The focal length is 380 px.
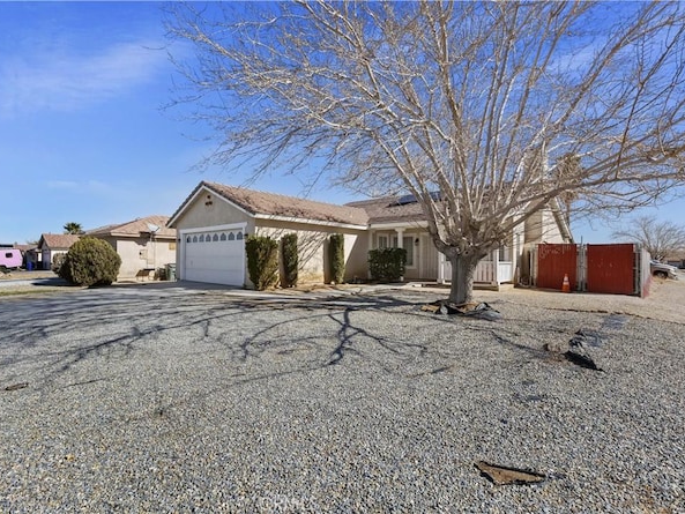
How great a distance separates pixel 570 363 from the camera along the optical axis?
547 cm

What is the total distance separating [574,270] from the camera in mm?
15961

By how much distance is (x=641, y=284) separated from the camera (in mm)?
14505

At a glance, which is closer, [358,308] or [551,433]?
[551,433]

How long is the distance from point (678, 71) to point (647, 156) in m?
1.31

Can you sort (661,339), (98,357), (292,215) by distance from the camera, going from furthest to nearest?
(292,215) → (661,339) → (98,357)

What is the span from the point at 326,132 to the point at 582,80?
538 centimetres

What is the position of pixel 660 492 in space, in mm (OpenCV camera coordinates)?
(2080, 1545, 2573)

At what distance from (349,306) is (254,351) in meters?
4.81

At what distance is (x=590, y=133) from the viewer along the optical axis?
324 inches

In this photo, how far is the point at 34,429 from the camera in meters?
3.40

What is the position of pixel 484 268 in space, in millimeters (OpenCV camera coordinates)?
(5677, 464, 15559)

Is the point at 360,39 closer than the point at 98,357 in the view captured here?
No

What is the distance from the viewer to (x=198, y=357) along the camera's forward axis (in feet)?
18.4

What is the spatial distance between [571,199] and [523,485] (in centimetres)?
882

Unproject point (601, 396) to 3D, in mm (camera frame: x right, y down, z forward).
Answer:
(2805, 1518, 4247)

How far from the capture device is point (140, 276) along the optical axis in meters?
23.5

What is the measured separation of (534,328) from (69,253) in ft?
57.3

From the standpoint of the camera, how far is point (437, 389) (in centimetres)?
438

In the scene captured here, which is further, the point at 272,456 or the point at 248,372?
the point at 248,372

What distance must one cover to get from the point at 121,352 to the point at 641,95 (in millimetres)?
9653

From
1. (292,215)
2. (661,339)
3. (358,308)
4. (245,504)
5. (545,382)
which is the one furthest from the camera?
(292,215)

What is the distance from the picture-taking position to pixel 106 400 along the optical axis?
159 inches
